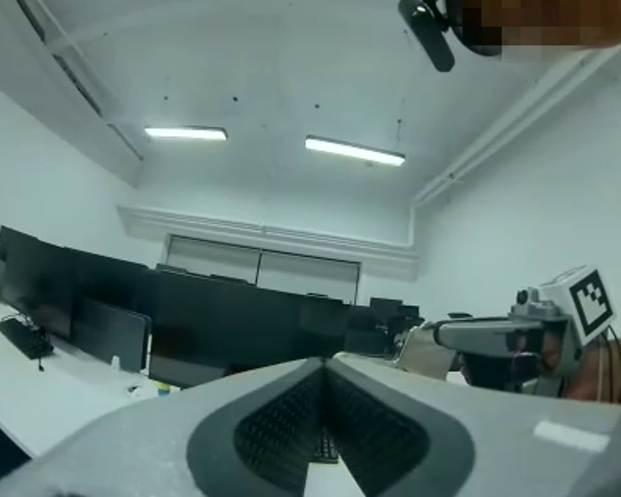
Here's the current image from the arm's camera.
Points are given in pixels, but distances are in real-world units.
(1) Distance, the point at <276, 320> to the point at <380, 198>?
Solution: Straight line: 3.76 m.
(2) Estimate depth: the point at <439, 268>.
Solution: It's roughly 3.36 m from the lens.
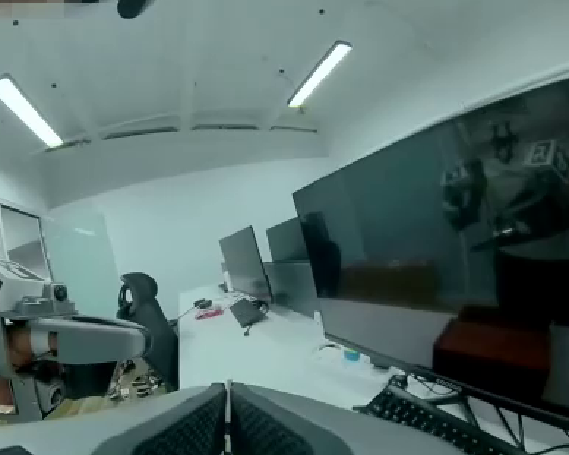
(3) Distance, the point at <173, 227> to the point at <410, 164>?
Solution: Straight line: 3.30 m.
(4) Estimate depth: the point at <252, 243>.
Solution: It's roughly 0.99 m from the lens.
